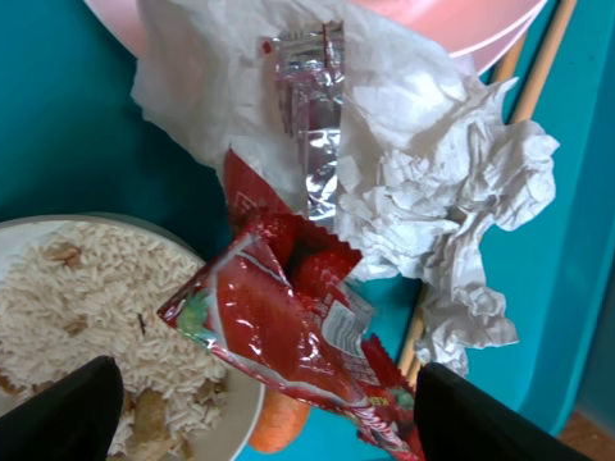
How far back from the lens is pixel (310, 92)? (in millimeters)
The depth is 102 millimeters.
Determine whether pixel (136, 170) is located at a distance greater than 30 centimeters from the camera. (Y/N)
N
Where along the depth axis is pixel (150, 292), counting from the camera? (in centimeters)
It's about 15.2 centimeters away.
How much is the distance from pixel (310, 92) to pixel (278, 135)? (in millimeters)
~13 millimeters
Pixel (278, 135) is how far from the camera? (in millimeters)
That's 105 millimeters.
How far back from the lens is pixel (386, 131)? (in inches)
Its depth is about 4.6 inches.
